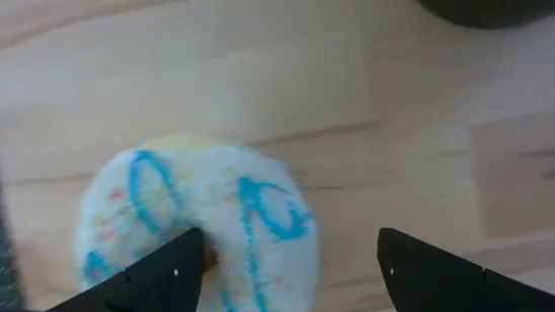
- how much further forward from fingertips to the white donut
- 9 mm
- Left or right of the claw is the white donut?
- left
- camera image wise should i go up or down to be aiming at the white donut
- up
